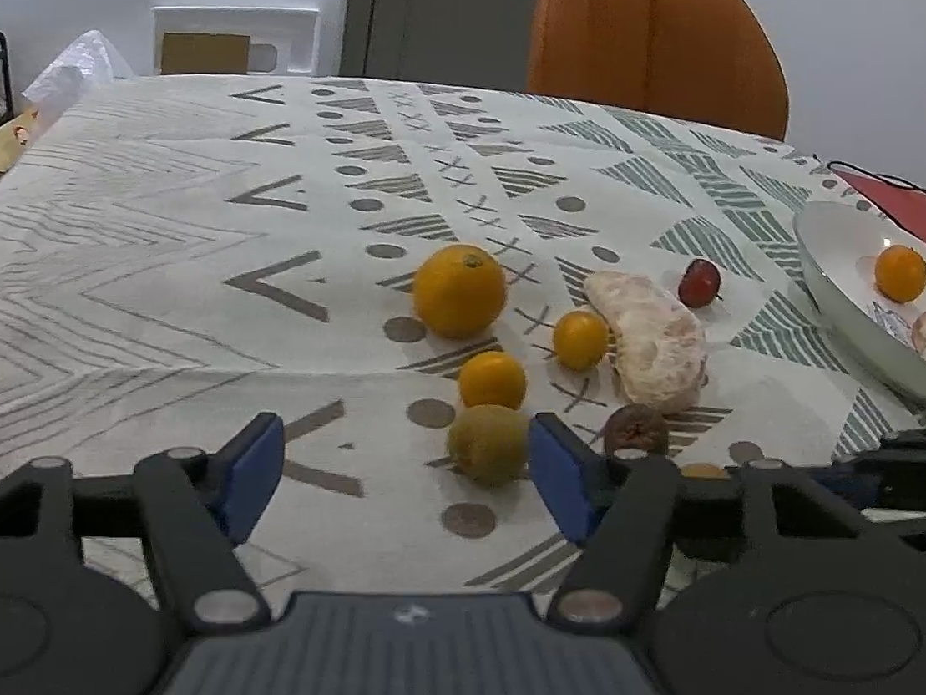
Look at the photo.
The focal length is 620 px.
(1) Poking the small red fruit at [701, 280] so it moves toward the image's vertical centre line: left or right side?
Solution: right
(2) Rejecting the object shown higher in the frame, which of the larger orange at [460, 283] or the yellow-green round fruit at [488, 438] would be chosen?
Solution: the yellow-green round fruit
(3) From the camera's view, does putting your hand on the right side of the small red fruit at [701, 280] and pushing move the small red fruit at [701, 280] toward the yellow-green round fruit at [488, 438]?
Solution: yes
